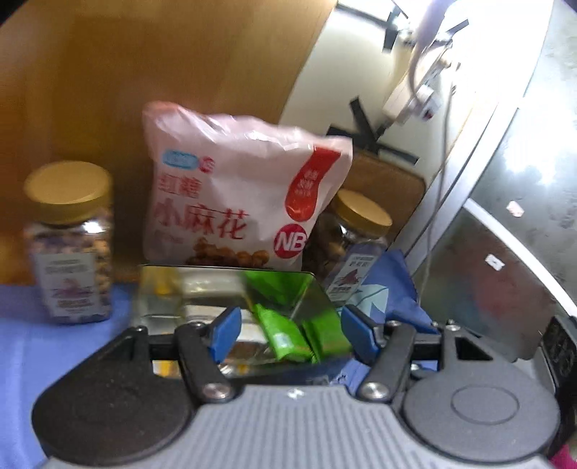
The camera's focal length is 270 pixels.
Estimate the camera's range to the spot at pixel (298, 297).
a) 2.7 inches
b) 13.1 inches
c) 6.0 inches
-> b
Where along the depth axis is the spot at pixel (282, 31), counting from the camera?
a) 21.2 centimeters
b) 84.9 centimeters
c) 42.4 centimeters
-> a
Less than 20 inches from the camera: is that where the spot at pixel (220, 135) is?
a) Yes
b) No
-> a
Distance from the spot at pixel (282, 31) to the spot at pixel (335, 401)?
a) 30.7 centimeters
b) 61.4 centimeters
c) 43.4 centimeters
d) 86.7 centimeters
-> a
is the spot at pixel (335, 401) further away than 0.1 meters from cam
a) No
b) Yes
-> a
